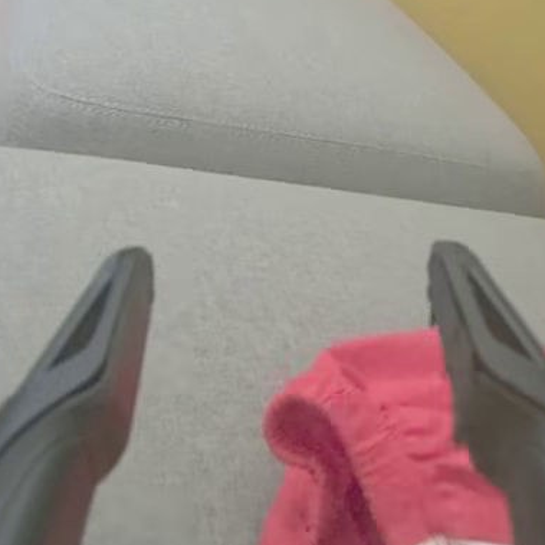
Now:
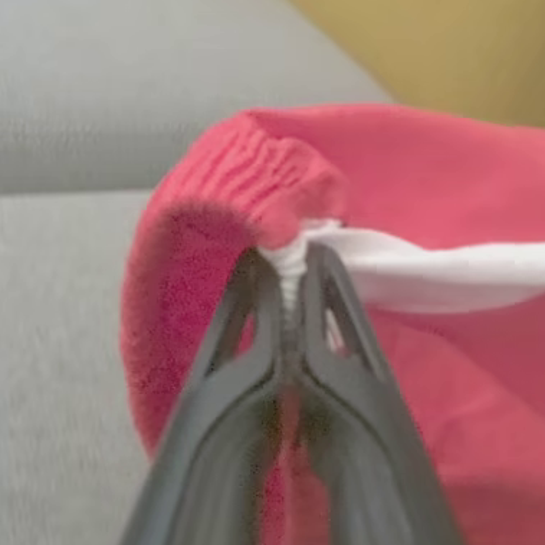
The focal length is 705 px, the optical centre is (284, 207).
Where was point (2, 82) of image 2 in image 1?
[176, 73]
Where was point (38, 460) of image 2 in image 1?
[201, 373]
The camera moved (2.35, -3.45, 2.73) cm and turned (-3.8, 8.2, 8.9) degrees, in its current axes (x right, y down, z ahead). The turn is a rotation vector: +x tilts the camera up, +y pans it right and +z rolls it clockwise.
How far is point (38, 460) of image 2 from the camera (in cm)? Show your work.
In image 1: (201, 373)
Lens distortion: small
With the camera's turn undone = (201, 373) rotated by (3.8, -8.2, -8.9) degrees = (122, 347)
Disparity in y = 347 − 460 = -113 px
Pixels from centre = 347 − 207 = 140 px
Depth = (focal length × move down − pixels from centre × move ahead) / disparity = (705 × (-3.45) − 140 × 2.73) / (-113) = (-2432.25 − 382.2) / (-113) = -2814.45 / (-113) = 24.9 cm
